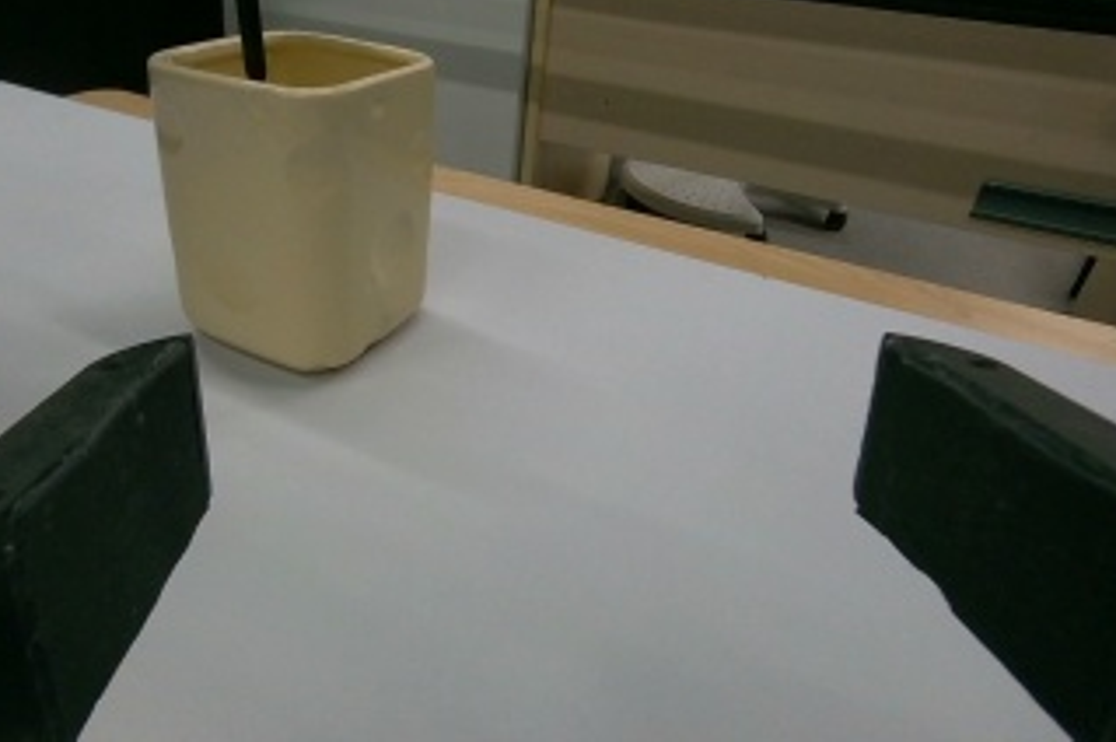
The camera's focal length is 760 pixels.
1. Let's figure out how wide the cup at pixel x=292, y=190 is. Use cm. Return JSON.
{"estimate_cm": 9.4}
2. How much distance separates the camera from the cup at pixel x=292, y=190 (cm)? Return JSON.
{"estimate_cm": 24.5}
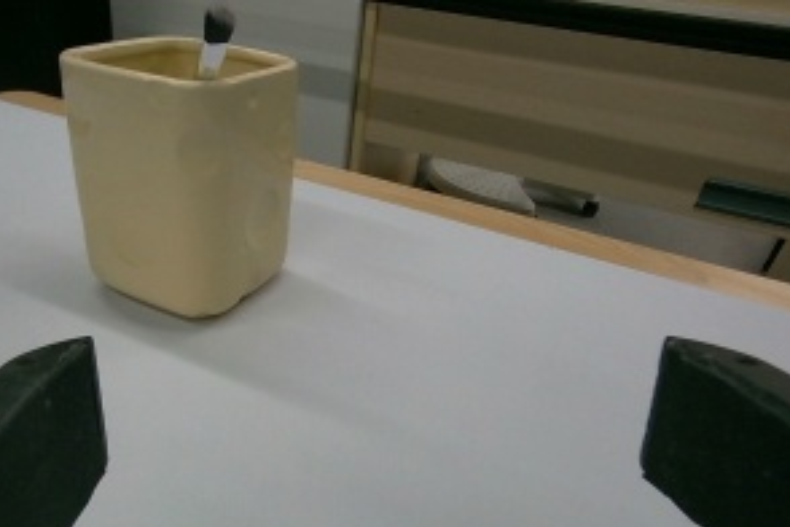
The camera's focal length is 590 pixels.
3. How much distance separates the camera from the cup at pixel x=178, y=170 (cm)? Return JSON.
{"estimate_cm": 22.9}
